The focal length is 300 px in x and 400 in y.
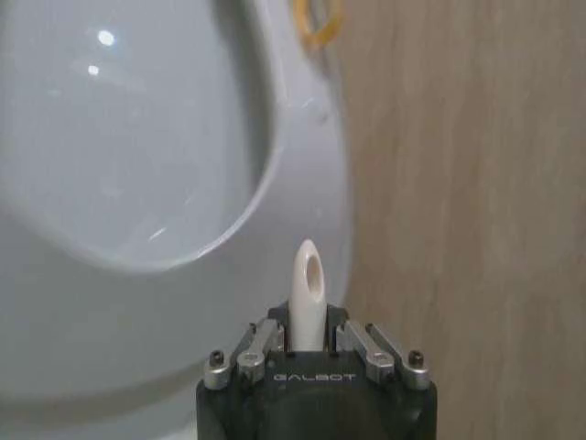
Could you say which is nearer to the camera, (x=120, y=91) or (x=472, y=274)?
(x=120, y=91)

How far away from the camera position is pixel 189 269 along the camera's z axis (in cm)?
19.2

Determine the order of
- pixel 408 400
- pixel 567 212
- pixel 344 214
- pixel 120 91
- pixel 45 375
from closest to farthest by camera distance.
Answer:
1. pixel 408 400
2. pixel 45 375
3. pixel 120 91
4. pixel 344 214
5. pixel 567 212

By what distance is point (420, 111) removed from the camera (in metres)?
0.57

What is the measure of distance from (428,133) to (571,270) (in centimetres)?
26.5

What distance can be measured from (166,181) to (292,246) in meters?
0.12

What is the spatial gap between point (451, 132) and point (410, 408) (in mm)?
509

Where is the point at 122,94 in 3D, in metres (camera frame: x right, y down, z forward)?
(-0.138, -0.078, 0.242)

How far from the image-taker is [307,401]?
0.352ft

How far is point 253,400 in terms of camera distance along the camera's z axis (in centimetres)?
11.0

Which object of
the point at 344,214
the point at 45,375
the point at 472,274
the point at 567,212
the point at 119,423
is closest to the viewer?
the point at 45,375

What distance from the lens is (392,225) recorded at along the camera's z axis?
0.59m

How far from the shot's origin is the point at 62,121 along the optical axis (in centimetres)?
21.1

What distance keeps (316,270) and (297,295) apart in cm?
1.9

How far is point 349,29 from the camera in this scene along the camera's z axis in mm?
707

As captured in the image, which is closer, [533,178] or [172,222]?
[172,222]

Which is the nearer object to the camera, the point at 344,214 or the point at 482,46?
the point at 344,214

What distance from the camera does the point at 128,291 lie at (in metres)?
0.17

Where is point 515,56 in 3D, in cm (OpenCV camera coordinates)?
(35.3, -19.8, 46.2)

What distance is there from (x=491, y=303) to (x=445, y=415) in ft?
0.53

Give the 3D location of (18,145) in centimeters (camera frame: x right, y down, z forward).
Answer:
(-17.3, -3.7, 18.9)

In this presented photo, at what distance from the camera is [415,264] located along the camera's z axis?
55.2 cm

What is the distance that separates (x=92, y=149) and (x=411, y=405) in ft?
0.79
